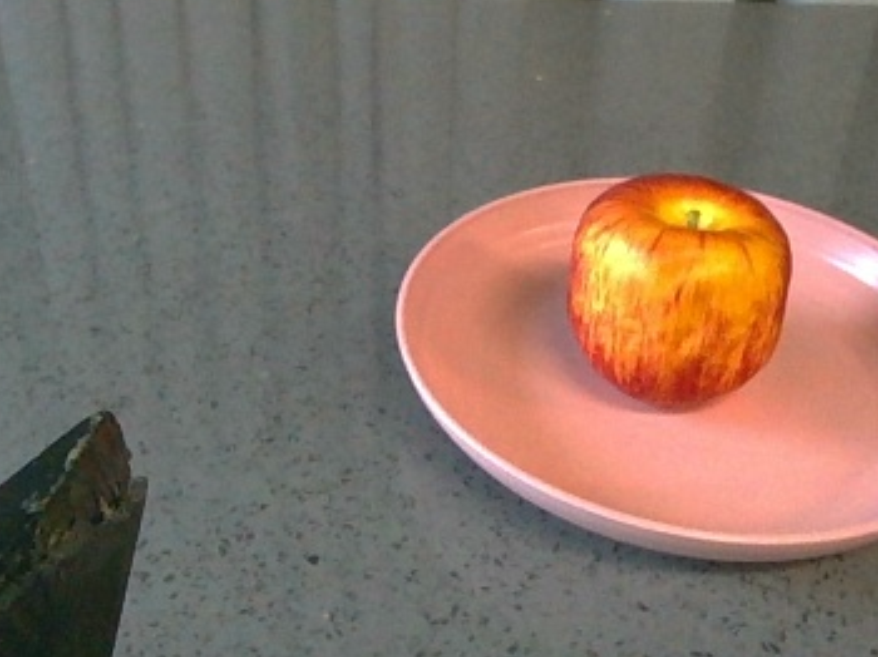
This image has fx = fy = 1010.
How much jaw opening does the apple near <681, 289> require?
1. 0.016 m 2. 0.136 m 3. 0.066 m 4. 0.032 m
3

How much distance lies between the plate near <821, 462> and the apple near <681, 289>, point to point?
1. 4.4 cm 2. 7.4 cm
2

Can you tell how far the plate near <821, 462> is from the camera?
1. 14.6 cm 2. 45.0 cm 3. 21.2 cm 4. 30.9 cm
4

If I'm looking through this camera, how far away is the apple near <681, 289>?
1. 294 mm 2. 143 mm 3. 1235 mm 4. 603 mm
1

